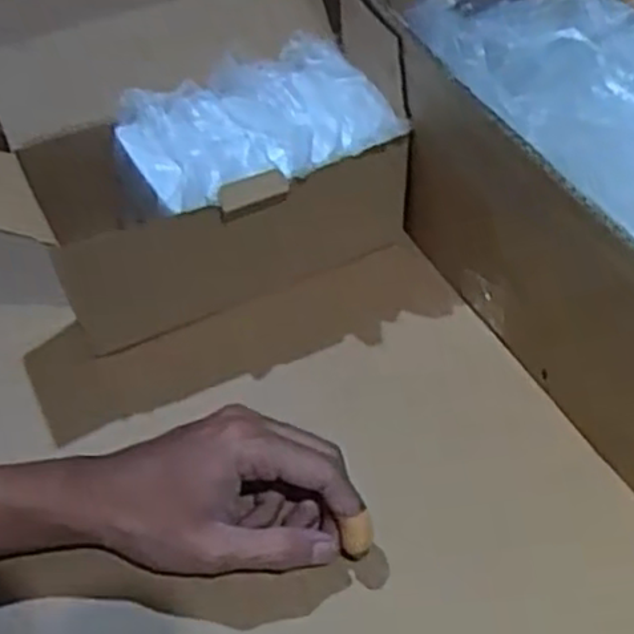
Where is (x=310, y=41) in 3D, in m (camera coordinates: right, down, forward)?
(-0.004, -0.169, 0.543)

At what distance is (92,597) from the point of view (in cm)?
44.1

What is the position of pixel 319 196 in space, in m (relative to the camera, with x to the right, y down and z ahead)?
(0.002, -0.072, 0.524)

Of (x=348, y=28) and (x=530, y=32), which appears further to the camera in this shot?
(x=348, y=28)

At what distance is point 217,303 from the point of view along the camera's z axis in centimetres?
53.6

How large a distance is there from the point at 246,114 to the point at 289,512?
0.751ft

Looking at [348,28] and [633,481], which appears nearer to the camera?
[633,481]

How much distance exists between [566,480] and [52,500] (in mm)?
270

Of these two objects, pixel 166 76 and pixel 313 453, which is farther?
pixel 166 76

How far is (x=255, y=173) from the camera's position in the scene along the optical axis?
1.616 ft

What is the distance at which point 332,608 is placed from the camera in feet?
1.428

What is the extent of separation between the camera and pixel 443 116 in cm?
48.6

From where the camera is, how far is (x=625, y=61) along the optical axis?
420 millimetres

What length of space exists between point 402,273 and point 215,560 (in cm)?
23.9

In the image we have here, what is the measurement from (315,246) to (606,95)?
8.28 inches

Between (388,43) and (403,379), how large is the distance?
194 millimetres

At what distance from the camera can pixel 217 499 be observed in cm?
41.4

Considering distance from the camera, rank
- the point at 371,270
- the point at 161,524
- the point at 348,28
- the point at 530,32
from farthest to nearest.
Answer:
the point at 371,270 → the point at 348,28 → the point at 530,32 → the point at 161,524

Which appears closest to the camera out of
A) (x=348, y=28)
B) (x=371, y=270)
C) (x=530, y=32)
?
(x=530, y=32)

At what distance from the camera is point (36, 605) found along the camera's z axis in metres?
0.439

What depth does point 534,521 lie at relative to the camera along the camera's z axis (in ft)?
1.547

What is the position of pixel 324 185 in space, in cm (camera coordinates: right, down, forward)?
(0.5, -7.8, 52.1)

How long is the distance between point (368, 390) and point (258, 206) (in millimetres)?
123
